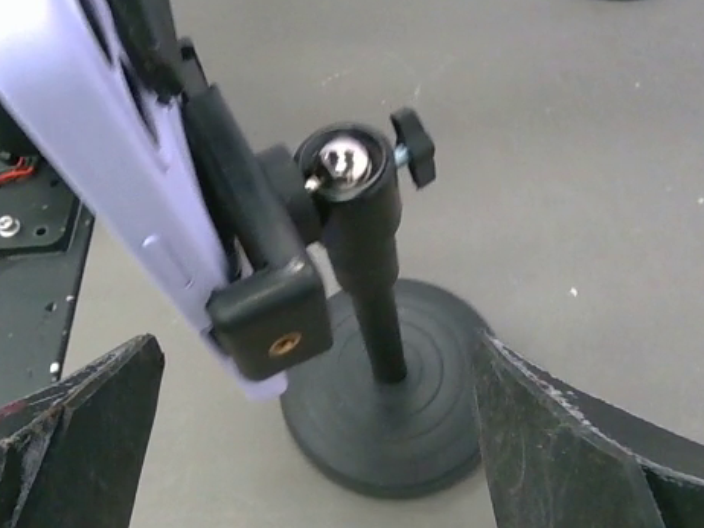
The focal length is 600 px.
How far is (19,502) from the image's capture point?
7.9cm

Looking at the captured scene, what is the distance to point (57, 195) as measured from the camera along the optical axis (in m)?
0.378

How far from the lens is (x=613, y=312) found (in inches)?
12.81

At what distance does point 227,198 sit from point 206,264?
0.019 meters

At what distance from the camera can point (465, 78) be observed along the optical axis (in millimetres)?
434

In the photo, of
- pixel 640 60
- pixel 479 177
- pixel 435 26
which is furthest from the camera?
pixel 435 26

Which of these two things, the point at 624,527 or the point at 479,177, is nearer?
the point at 624,527

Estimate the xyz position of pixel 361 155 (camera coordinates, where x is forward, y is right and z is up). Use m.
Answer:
(0.151, 0.002, 0.027)

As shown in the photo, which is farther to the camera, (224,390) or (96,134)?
(224,390)

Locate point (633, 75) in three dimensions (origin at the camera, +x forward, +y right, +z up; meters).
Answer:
(0.427, 0.198, 0.133)

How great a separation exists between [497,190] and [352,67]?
0.501 feet

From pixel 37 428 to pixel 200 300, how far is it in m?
0.042

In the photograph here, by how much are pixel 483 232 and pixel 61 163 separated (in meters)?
0.299

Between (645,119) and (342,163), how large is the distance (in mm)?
329

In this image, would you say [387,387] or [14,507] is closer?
[14,507]

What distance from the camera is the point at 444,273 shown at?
0.344m

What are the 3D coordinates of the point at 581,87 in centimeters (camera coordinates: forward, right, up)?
(42.3, 16.0, 12.4)

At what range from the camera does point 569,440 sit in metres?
0.092

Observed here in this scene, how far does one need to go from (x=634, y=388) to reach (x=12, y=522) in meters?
0.293

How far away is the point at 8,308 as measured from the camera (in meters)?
0.340

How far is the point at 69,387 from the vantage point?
0.105 m

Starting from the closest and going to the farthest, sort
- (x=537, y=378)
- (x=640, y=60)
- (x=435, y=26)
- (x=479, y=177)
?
(x=537, y=378) → (x=479, y=177) → (x=640, y=60) → (x=435, y=26)

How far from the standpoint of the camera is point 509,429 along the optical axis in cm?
12.0
